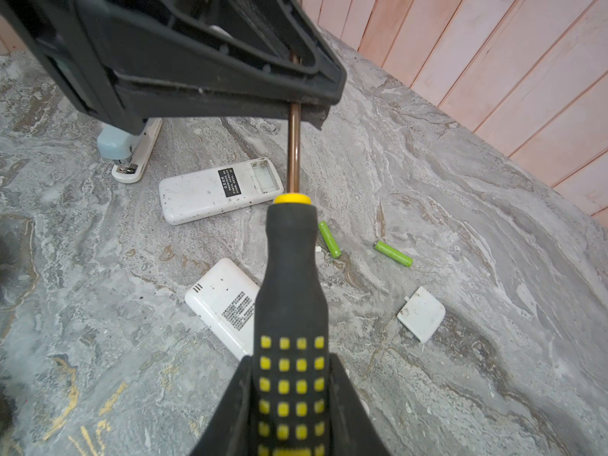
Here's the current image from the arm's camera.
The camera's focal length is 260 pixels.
Input: Forward gap along the tool axis between gripper tips and the white remote control located at (x=197, y=195)? No need to be exact.
Output: 20 cm.
Input: Give the lateral move that would center the gripper on the white remote control located at (x=197, y=195). No need to be exact.
Output: 9 cm to the left.
